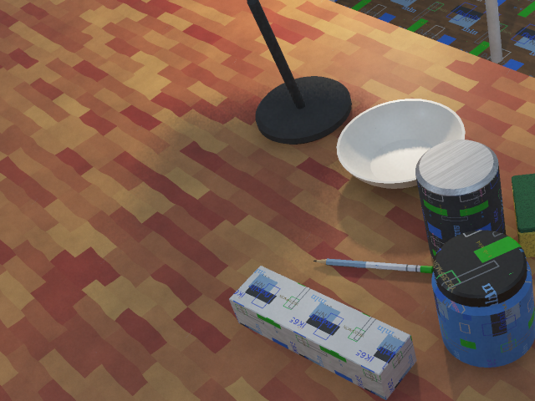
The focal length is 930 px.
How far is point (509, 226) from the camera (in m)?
0.914
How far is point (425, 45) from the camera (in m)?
1.167
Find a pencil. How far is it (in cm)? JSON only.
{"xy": [377, 266], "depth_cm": 91.1}
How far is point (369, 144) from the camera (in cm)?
103.8
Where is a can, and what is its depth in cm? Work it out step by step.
Pixel: (459, 190)
Endpoints: (420, 203), (501, 188)
Size in the image = √((501 − 420)² + (203 − 188)²) = 82 px
Physical size ≈ 7.2 cm
Distance = focal length × physical size ÷ size in the image = 930 × 7.2 ÷ 82 = 81.7 cm
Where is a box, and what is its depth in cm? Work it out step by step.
Pixel: (325, 331)
Endpoints: (241, 285), (406, 372)
Size in the image = √((406 − 241)² + (372 − 285)²) = 187 px
Physical size ≈ 17.9 cm
Distance = focal length × physical size ÷ size in the image = 930 × 17.9 ÷ 187 = 89.0 cm
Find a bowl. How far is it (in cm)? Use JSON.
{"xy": [395, 140], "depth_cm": 104.2}
